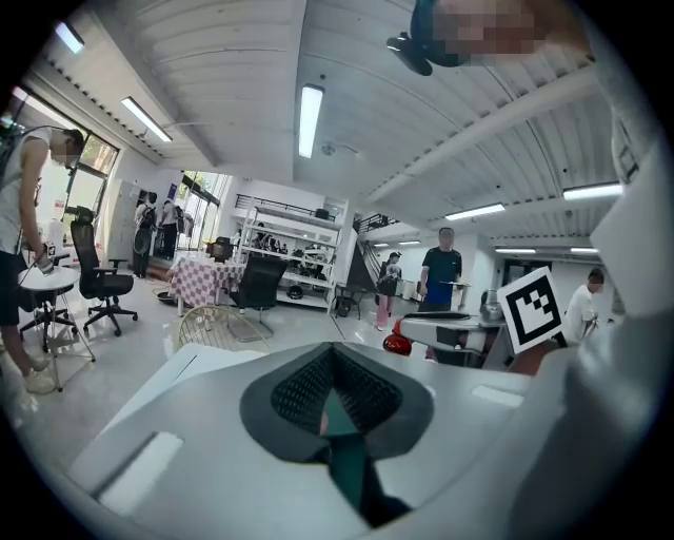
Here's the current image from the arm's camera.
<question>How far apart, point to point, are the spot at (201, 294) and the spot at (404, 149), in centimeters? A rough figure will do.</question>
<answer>327 cm</answer>
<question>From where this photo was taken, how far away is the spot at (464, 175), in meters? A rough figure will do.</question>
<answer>1.93 m</answer>
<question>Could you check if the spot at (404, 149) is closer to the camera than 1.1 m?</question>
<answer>No</answer>
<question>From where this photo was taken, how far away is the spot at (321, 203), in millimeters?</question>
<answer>5837 mm</answer>
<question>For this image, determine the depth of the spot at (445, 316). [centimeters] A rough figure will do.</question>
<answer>19 cm</answer>
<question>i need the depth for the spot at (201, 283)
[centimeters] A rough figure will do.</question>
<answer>146 cm</answer>
